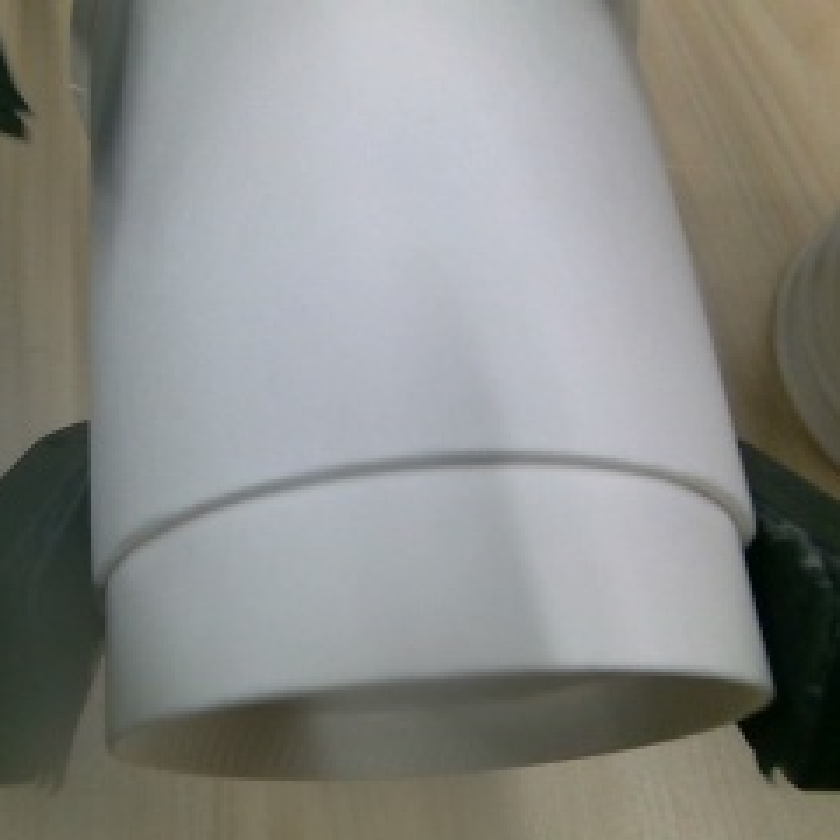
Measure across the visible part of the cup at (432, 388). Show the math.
Real size ≈ 5.8 cm
Edges: (96, 388), (722, 388)
Size in pixels = 722 − 96 = 626 px
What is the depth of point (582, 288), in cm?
6.3
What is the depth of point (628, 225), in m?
0.068
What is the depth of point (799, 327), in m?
0.171
